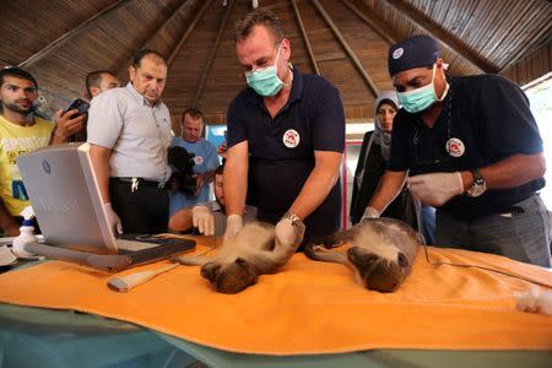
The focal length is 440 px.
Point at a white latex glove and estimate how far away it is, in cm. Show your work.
Location: (436, 187)
Endpoints: (410, 189), (463, 185)
Apparent size = √((463 - 410)² + (189 - 185)²) = 53 px
Physical size ≈ 18.3 cm
Depth = focal length · physical size / apparent size = 440 · 18.3 / 53 = 151.9 cm
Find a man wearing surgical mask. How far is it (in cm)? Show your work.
Location: (281, 138)
Endpoints: (264, 10), (298, 241)
Apparent size = √((298 - 264)² + (241 - 10)²) = 233 px
Physical size ≈ 89.4 cm
Depth = focal length · physical size / apparent size = 440 · 89.4 / 233 = 168.8 cm
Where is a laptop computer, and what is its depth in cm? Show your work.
Location: (81, 214)
Endpoints: (19, 157), (144, 263)
Apparent size = √((144 - 19)² + (263 - 157)²) = 164 px
Physical size ≈ 43.6 cm
Depth = focal length · physical size / apparent size = 440 · 43.6 / 164 = 117.0 cm
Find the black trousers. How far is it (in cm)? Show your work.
Location: (140, 206)
Endpoints: (109, 182), (167, 227)
Apparent size = √((167 - 109)² + (227 - 182)²) = 73 px
Physical size ≈ 36.2 cm
Depth = focal length · physical size / apparent size = 440 · 36.2 / 73 = 218.2 cm
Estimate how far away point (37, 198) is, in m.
1.229
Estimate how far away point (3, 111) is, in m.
2.468
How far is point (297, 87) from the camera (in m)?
1.703
